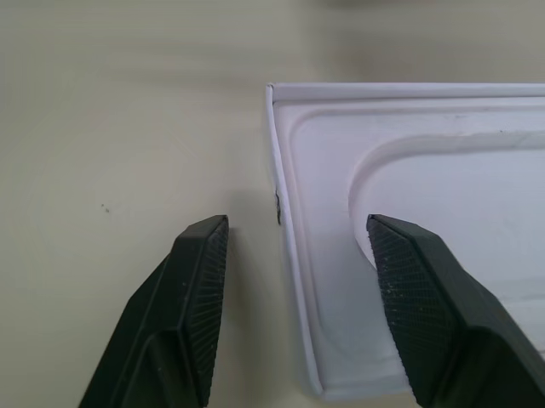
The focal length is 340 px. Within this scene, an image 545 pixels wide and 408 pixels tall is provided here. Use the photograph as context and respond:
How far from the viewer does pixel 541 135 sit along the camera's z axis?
0.129 m

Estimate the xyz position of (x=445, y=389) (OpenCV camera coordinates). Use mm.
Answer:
(34, 36, 64)

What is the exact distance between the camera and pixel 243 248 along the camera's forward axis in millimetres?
108

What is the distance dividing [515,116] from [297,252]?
0.343 ft

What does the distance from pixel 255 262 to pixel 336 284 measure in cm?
2.6

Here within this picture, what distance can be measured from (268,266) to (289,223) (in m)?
0.017

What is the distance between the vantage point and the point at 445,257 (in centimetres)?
6.8

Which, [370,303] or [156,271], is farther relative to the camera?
[370,303]

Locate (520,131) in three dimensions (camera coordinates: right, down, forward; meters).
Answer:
(0.096, -0.028, 0.126)

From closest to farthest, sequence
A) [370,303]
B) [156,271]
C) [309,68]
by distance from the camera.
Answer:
[156,271], [370,303], [309,68]

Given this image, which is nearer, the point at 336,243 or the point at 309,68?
the point at 336,243

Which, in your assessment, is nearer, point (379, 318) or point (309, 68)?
point (379, 318)

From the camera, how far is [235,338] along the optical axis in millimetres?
94

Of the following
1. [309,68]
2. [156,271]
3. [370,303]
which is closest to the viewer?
[156,271]

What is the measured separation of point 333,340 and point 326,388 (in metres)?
0.012

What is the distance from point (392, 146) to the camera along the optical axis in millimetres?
120

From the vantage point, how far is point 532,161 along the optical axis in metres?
0.131

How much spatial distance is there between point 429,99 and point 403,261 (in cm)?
7.6

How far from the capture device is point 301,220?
102mm

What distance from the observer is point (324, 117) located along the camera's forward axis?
0.381 feet

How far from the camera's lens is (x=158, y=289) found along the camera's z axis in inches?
2.57

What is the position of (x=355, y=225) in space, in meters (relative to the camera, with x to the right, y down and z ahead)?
(0.029, 0.007, 0.110)

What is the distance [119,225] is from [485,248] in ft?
0.406
